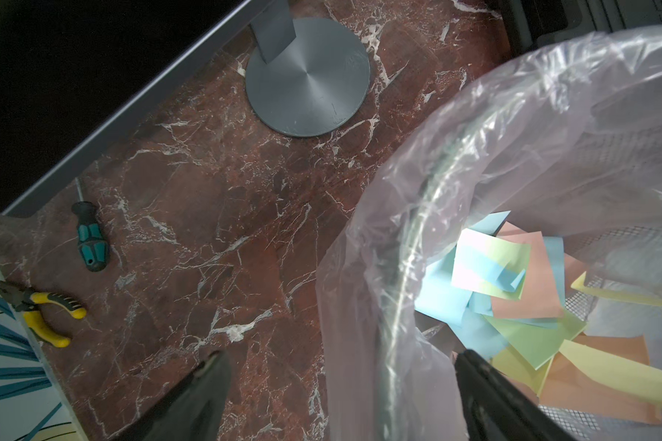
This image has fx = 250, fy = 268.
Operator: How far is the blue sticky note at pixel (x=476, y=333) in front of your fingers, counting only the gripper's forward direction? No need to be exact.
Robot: about 105 millimetres
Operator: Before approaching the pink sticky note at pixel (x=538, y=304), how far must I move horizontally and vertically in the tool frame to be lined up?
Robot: right by 168 millimetres, then down by 69 millimetres
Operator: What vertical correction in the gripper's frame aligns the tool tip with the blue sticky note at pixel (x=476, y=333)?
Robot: down by 113 millimetres
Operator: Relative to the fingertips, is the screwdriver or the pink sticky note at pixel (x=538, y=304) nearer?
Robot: the pink sticky note
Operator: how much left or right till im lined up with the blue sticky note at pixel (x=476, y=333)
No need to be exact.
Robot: right by 130 millimetres
